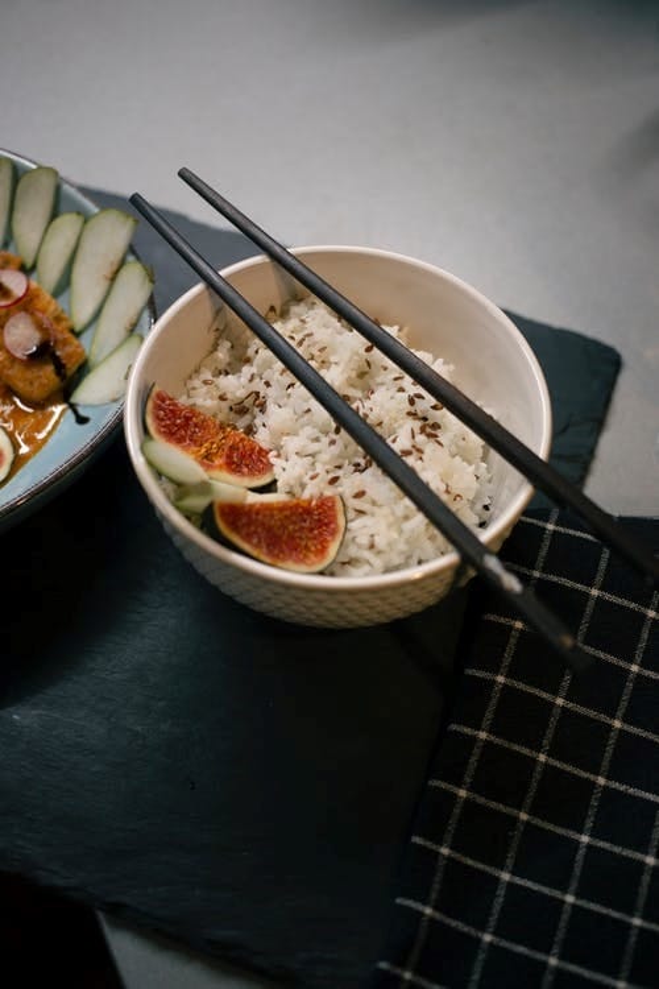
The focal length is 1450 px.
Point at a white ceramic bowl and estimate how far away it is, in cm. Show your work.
Position in the image: (436, 334)
Endpoints: (183, 555), (496, 306)
Span in the image = √((496 - 183)² + (555 - 306)²) = 400 px
Physical span ≈ 12.9 cm
Distance = focal length × physical span / span in the image = 1450 × 12.9 / 400 = 46.8 cm
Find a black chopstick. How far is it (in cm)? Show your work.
Position in the image: (380, 450)
Endpoints: (135, 197), (585, 663)
Span in the image = √((585 - 135)² + (663 - 197)²) = 648 px
Physical span ≈ 18.3 cm
Distance = focal length × physical span / span in the image = 1450 × 18.3 / 648 = 40.9 cm
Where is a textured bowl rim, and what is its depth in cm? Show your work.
Position in the image: (294, 576)
Endpoints: (132, 458), (551, 434)
Span in the image = √((551 - 132)² + (458 - 434)²) = 420 px
Physical span ≈ 12.2 cm
Distance = focal length × physical span / span in the image = 1450 × 12.2 / 420 = 42.1 cm
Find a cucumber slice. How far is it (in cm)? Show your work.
Position in the image: (98, 261)
Endpoints: (74, 329), (116, 210)
Span in the image = √((116 - 74)² + (329 - 210)²) = 126 px
Physical span ≈ 4.8 cm
Distance = focal length × physical span / span in the image = 1450 × 4.8 / 126 = 55.2 cm
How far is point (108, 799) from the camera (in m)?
0.455
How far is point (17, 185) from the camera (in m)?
0.572
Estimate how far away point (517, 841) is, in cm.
44.0
